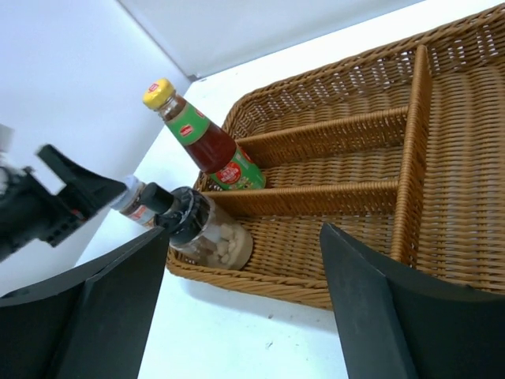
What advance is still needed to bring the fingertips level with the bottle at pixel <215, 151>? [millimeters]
174
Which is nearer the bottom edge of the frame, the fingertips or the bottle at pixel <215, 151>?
the fingertips
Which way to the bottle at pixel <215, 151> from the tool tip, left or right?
left
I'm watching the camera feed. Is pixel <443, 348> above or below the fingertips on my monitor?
below
